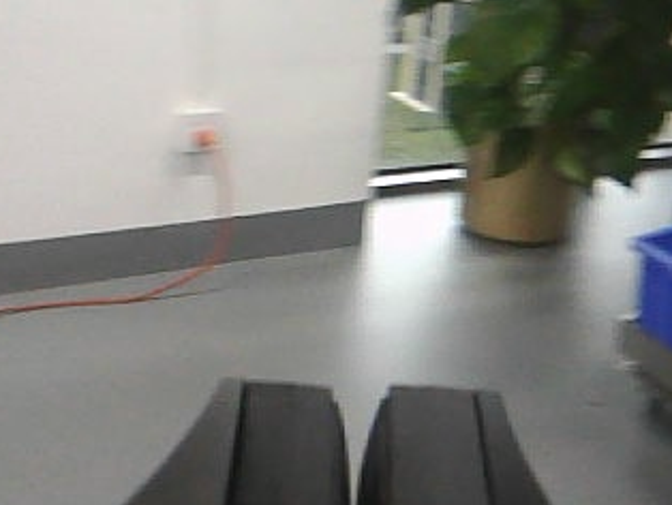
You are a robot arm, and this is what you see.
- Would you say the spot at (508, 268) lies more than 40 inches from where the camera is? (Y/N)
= Y
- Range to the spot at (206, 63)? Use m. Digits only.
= 2.422
